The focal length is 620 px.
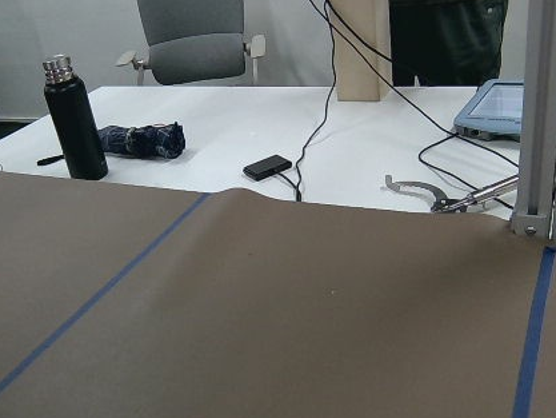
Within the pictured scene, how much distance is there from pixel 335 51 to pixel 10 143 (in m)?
0.76

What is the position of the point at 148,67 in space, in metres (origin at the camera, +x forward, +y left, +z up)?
(2.571, 0.545, 0.596)

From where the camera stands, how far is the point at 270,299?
57.5 centimetres

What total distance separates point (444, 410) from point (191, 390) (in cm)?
19.1

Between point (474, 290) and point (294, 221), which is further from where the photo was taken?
point (294, 221)

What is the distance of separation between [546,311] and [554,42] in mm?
218

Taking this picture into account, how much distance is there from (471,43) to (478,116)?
508 mm

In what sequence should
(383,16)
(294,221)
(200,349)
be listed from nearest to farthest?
(200,349) → (294,221) → (383,16)

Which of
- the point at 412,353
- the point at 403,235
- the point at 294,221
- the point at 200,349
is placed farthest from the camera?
the point at 294,221

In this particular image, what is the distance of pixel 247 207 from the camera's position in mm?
737

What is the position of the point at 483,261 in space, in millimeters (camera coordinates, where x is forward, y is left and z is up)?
(582, -191, -48)

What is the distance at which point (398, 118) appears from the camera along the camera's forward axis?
1.19 m

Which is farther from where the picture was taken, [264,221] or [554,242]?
[264,221]

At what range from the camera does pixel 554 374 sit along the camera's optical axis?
453 mm

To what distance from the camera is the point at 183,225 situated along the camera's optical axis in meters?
0.72

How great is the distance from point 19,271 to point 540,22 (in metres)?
0.58

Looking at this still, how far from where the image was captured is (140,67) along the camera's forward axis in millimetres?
2572

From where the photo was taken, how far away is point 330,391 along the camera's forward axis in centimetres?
46.6

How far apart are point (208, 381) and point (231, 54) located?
217.4 cm

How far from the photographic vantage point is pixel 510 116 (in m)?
1.05

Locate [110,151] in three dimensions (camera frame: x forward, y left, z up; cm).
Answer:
(122.7, 33.9, 11.6)

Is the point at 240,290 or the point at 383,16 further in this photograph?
the point at 383,16

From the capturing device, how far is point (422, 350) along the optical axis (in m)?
0.49
